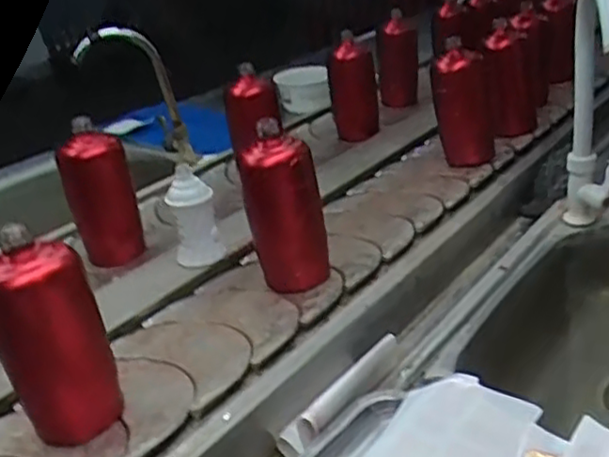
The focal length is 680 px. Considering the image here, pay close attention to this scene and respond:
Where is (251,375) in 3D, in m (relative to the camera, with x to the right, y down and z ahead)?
(-0.050, 0.140, 0.652)

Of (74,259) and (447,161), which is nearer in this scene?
(74,259)

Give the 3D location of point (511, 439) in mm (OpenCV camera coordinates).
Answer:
(159, 162, 516)

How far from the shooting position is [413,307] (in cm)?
77.7

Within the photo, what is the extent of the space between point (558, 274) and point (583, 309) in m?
0.065

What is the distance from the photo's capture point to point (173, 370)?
0.680 metres

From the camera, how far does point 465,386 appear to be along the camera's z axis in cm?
57.5

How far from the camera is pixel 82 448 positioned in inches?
23.23

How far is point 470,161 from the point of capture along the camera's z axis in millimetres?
1034

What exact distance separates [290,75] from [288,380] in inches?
50.02

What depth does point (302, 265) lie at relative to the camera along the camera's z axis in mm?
795

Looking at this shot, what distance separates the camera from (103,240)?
0.935m

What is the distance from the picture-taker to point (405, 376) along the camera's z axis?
2.141ft

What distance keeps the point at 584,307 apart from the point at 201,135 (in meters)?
0.989

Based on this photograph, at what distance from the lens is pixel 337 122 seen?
4.408 ft

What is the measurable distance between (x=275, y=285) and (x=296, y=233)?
0.289 feet

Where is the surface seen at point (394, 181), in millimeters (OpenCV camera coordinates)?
(144, -74, 1085)

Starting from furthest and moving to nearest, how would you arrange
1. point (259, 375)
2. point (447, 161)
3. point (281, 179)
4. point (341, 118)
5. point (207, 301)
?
1. point (341, 118)
2. point (447, 161)
3. point (207, 301)
4. point (281, 179)
5. point (259, 375)

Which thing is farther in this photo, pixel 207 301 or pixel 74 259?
pixel 207 301

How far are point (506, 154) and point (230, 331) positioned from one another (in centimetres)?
59.5

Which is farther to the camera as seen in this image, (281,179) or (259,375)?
(281,179)

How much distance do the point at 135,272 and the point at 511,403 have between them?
1.710 ft

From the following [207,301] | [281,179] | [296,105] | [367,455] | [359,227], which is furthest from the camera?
[296,105]
